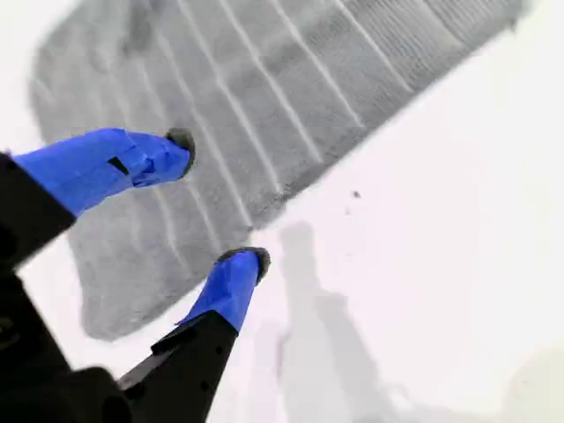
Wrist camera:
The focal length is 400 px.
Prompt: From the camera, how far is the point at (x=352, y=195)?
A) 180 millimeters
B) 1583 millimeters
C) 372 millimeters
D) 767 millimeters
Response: A

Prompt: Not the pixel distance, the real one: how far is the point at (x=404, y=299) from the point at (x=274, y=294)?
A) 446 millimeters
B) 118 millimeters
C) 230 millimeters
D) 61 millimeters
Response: D

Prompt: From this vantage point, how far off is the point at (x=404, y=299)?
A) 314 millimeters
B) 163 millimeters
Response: B

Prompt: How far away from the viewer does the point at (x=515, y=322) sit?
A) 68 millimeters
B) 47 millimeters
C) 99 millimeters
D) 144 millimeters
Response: D

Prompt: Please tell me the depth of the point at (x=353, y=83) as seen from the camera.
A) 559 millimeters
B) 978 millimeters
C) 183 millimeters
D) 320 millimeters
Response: C

